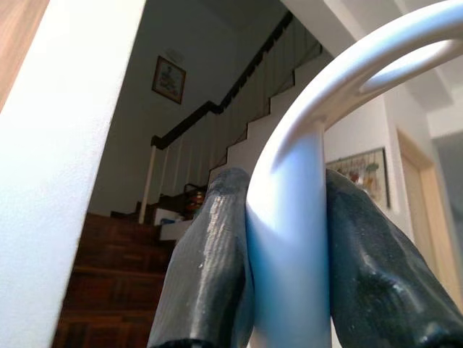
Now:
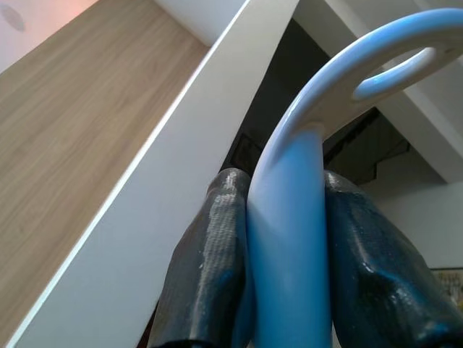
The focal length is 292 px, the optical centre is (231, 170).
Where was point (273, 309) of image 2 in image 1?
moved
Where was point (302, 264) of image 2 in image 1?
moved
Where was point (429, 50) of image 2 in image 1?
on the gripper
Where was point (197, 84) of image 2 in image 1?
out of view
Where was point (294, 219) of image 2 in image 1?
moved
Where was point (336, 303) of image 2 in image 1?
on the gripper
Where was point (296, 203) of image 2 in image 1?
moved
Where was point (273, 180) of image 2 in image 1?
moved
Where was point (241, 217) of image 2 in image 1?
on the gripper
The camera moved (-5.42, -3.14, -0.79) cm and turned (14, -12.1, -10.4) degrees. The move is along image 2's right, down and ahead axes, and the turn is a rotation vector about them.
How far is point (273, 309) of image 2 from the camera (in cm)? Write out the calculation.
Match in image 1: it moved, so can't triangulate
Depth by eye: about 6.5 cm
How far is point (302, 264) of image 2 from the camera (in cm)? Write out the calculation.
Match in image 1: it moved, so can't triangulate
Depth by eye: about 6.6 cm
